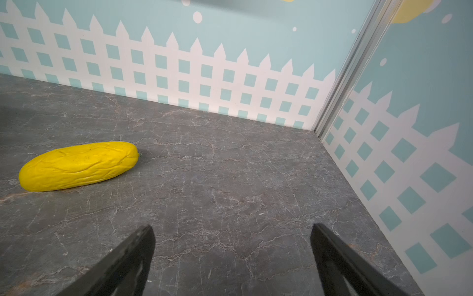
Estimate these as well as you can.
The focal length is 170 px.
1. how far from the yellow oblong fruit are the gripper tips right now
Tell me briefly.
Approximately 0.215 m.
